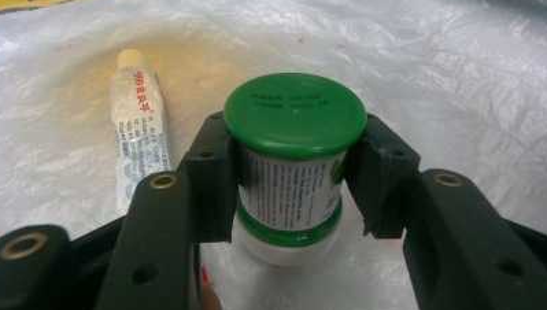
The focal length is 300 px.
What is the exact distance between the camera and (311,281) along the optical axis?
0.359 ft

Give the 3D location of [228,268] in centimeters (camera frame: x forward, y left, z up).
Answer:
(10.9, 1.7, -4.2)

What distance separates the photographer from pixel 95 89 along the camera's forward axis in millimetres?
152

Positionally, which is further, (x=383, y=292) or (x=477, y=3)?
(x=477, y=3)

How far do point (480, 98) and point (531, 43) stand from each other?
7.9 cm

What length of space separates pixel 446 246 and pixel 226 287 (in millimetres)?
76

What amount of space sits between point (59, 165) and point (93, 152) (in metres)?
0.014

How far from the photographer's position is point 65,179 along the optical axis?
0.404 ft

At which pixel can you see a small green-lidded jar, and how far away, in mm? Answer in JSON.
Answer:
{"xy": [294, 161], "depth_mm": 78}

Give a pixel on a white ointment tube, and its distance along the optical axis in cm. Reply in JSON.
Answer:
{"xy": [137, 129], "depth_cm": 12.4}

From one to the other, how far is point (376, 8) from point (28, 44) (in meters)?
0.227

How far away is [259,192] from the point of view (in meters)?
0.089

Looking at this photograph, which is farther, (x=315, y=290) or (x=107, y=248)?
(x=315, y=290)

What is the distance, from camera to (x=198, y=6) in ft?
0.672

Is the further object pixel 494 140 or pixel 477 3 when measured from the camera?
pixel 477 3

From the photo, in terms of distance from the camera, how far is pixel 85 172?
0.413ft

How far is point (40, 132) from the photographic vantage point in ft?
0.442

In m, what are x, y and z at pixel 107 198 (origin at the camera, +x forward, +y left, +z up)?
(0.121, 0.067, -0.018)

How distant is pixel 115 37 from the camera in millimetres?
178
